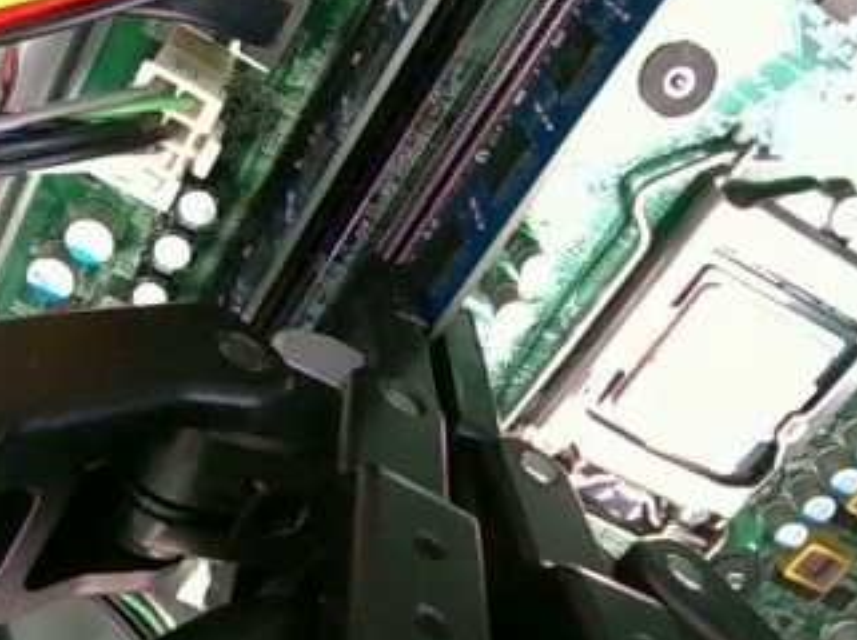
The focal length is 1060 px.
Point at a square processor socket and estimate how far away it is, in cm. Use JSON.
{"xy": [748, 324], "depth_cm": 18.0}
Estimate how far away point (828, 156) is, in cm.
16.9
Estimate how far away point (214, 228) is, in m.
0.169
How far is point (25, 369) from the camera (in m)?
0.097
